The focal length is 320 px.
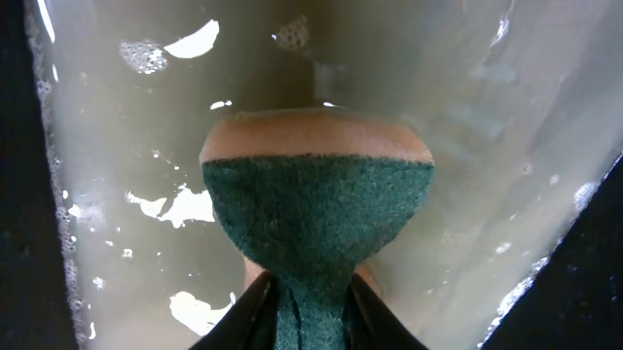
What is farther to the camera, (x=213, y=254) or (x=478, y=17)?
(x=213, y=254)

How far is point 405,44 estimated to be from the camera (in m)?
0.082

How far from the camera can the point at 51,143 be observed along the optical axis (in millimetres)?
83

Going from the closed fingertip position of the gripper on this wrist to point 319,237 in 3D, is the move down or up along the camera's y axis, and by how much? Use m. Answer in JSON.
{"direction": "up", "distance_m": 0.020}

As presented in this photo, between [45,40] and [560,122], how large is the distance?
142 millimetres

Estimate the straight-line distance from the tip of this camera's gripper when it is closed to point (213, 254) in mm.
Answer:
36

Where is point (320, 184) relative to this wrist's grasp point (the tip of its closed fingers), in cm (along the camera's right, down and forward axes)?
(0.3, -3.3, -2.4)

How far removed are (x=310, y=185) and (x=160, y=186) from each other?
0.050m

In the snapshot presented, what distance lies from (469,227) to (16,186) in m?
0.137

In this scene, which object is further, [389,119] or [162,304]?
[162,304]

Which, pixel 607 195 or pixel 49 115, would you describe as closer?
pixel 49 115

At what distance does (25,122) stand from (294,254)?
0.238ft

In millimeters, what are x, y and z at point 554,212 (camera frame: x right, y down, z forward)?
(89, 14, 114)

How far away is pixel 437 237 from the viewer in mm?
114

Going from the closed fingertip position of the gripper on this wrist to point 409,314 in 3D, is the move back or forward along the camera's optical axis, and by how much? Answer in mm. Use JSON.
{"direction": "forward", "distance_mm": 39}

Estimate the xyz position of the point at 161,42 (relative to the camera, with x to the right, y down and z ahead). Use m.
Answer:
(-0.036, -0.032, 0.076)

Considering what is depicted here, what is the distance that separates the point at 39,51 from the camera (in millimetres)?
73

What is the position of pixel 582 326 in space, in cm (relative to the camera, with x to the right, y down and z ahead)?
(9.6, 5.4, 11.0)

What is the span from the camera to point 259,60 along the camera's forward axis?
0.263 ft

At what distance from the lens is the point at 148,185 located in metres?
0.093

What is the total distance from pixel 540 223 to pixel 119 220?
0.478 feet

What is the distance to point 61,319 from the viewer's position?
106 millimetres

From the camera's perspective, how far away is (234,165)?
73 millimetres

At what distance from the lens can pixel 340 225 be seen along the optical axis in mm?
74

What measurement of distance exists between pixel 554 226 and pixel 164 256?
0.141 m
